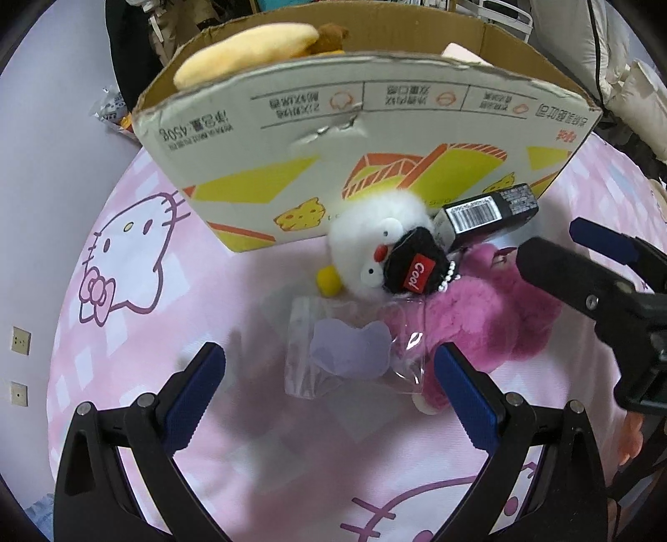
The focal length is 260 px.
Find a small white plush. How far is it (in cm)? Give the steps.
Pixel: (374, 222)
Opposite edges: (343, 285), (406, 190)
Size in the image = sqrt((406 - 343)^2 + (285 - 190)^2) = 114 px
Real size: about 5.9 cm
Distance = focal length * real size / size in the image = 260 * 5.9 / 114 = 13.5 cm
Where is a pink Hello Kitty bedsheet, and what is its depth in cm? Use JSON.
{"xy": [350, 465], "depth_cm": 11.2}
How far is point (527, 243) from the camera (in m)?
0.079
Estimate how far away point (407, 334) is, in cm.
11.9
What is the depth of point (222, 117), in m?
0.067
